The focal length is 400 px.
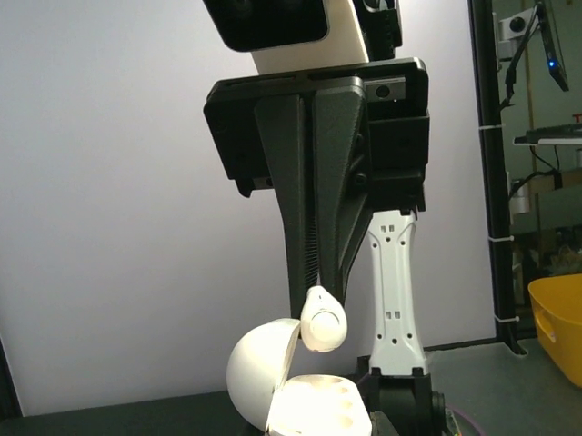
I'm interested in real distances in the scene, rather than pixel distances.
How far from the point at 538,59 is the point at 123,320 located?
8.529 feet

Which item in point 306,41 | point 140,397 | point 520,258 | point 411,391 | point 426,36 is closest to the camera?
point 306,41

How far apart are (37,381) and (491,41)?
1.084 meters

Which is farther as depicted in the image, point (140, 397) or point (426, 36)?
point (140, 397)

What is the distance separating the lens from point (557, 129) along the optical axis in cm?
63.3

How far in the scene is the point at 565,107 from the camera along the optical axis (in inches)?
90.43

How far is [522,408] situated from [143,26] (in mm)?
882

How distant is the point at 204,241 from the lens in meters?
0.768

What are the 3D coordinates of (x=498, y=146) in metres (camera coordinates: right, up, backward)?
(0.370, 0.127, -0.677)

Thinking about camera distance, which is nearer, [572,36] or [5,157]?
[5,157]

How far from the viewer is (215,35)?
712mm

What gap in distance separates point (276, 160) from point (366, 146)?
0.043 meters

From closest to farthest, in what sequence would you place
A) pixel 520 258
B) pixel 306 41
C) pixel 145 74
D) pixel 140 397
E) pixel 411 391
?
pixel 306 41 → pixel 411 391 → pixel 145 74 → pixel 140 397 → pixel 520 258

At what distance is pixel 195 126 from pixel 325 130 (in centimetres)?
62.8

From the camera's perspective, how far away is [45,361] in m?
0.825

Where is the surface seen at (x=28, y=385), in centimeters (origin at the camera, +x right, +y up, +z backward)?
(-53.2, -34.1, -83.4)

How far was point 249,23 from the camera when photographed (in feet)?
0.476

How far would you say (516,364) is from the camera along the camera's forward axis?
25.85 inches

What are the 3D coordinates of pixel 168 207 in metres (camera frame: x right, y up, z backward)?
(-0.229, 0.020, -0.764)

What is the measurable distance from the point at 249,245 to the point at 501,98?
52.8cm

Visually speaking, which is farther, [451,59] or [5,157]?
[5,157]

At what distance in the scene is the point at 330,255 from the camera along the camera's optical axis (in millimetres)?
147

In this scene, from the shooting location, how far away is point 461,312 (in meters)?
0.754
